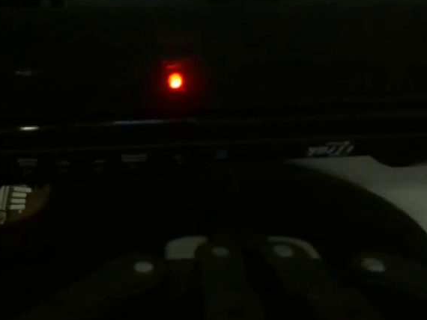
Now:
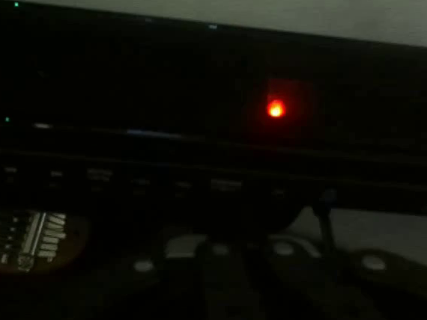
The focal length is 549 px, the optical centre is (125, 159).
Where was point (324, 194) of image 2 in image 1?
[218, 154]
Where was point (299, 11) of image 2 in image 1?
out of view
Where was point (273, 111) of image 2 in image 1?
[172, 83]
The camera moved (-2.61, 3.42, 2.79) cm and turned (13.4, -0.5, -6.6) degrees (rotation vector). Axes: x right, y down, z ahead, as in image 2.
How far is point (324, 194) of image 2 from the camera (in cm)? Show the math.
In image 1: (218, 154)
Lens distortion: small
Without the rotation = (218, 154) rotated by (-13.4, 0.5, 6.6) degrees = (218, 296)
Parallax in x = 218 − 324 = -106 px
Pixels from centre = 218 − 125 = 93 px
Depth = (focal length × move right − pixels from centre × move ahead) ÷ parallax = (549 × (-2.61) − 93 × 2.79) ÷ (-106) = (-1432.89 − 259.47) ÷ (-106) = -1692.36 ÷ (-106) = 16.0 cm
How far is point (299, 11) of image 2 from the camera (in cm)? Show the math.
In image 1: out of view, so can't triangulate
Depth ≈ 22.8 cm
